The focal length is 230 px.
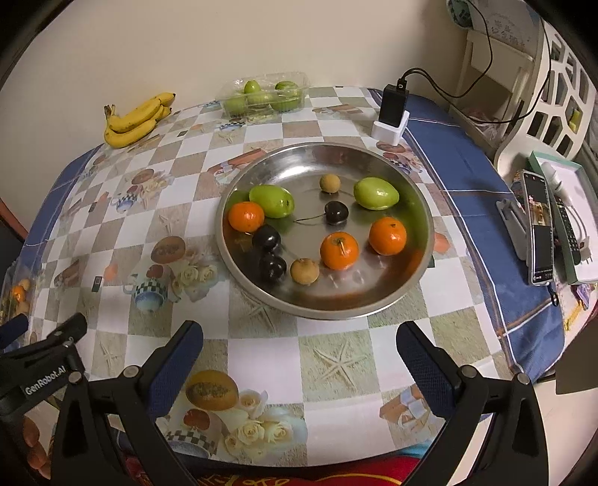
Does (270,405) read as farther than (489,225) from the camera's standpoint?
No

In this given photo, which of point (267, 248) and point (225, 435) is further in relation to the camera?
point (267, 248)

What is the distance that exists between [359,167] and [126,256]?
34.6 centimetres

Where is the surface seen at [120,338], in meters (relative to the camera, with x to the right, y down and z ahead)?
(-0.211, 0.097, 0.200)

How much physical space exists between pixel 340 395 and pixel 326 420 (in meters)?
0.03

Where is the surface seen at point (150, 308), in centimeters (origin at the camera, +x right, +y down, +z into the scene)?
(-16.8, 5.9, 21.9)

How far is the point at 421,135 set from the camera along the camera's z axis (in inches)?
14.04

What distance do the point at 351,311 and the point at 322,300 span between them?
0.04 m

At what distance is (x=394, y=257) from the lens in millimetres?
234

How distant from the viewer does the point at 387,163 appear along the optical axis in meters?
0.26

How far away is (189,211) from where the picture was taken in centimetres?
28.4

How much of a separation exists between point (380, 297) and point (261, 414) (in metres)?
0.15

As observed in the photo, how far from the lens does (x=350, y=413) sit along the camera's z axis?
0.16 meters

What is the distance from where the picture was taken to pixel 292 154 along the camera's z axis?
28.9cm

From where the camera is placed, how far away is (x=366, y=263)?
235 mm

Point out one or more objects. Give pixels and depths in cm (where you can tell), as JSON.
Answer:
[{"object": "table", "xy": [336, 359], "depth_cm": 18.8}, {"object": "clear plastic tray", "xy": [266, 95]}, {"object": "round steel bowl", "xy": [416, 275], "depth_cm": 19.0}]

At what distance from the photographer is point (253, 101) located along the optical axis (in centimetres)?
36.7

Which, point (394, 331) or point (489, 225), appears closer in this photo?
point (394, 331)
